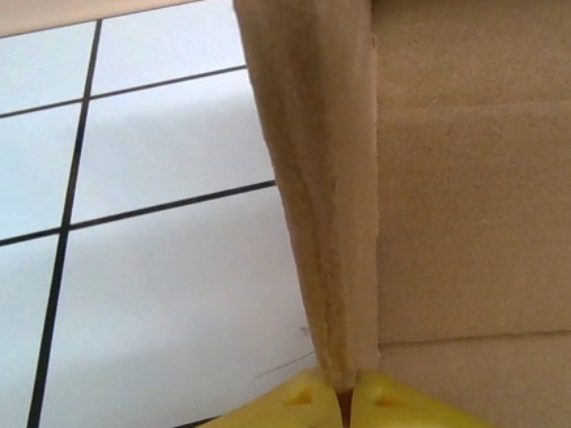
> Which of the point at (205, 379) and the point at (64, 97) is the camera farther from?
point at (64, 97)
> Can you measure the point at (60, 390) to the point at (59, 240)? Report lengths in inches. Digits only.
2.8
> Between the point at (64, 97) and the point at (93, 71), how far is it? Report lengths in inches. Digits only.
1.1
